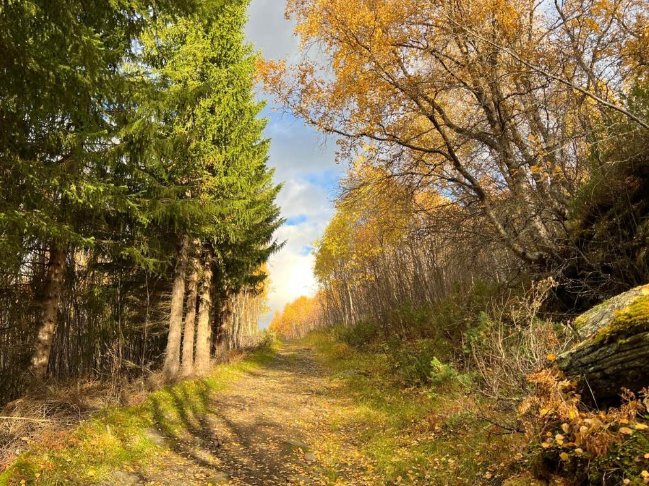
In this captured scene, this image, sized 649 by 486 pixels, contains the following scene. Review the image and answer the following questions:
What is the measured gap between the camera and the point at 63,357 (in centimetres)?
1049

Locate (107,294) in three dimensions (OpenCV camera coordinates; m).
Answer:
(-5.54, 1.29, 9.61)

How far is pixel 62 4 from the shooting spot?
4132mm

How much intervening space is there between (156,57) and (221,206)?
14.7 ft

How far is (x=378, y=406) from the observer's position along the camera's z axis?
8.87 metres

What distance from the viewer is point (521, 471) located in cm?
384

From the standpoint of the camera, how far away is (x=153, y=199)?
7645mm

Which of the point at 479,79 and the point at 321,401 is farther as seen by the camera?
the point at 321,401

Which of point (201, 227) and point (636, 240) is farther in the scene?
point (201, 227)

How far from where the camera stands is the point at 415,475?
5236mm

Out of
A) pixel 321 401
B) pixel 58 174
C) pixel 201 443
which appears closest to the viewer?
pixel 58 174

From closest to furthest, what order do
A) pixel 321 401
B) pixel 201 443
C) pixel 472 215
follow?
pixel 201 443 < pixel 472 215 < pixel 321 401

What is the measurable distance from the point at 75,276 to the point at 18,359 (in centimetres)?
209

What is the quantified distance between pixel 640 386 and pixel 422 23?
778 cm

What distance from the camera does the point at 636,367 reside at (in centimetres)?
299

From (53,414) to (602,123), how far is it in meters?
9.86

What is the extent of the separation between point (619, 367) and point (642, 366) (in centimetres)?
16

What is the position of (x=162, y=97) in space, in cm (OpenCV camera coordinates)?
(-306, -275, 706)

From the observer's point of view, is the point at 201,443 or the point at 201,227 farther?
the point at 201,227

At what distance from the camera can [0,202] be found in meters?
4.74

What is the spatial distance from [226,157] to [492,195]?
7.42 meters

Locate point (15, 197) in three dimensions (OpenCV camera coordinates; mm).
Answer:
(-4515, -676, 5439)

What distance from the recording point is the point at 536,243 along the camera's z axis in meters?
8.17
